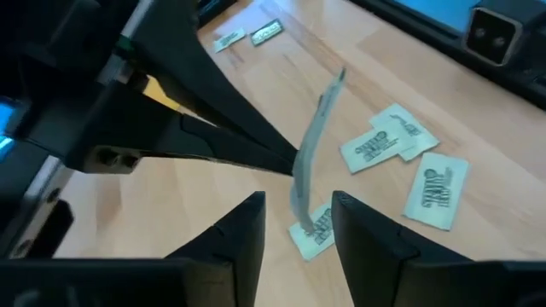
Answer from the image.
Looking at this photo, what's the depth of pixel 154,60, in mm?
94 mm
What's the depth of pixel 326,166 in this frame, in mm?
278 mm
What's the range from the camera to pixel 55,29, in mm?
87 mm
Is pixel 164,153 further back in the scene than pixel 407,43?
no
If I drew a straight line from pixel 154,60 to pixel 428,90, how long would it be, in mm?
264 mm
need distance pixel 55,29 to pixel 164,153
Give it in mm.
51 mm
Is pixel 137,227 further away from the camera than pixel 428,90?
yes
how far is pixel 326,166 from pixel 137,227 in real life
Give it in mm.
252 mm
